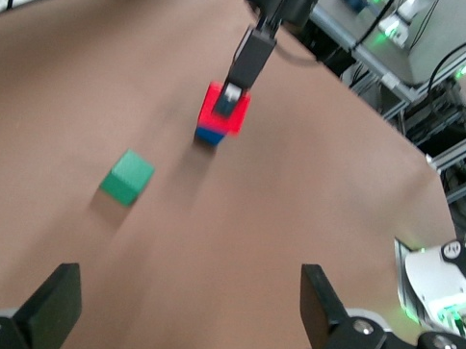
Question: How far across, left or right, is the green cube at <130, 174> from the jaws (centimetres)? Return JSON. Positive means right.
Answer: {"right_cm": -10.8}

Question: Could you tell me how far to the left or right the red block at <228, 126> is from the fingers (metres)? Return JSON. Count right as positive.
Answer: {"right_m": 0.028}

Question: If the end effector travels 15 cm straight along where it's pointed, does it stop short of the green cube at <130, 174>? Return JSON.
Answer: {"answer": true}

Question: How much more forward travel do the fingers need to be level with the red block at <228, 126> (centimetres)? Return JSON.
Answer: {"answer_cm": 37.1}

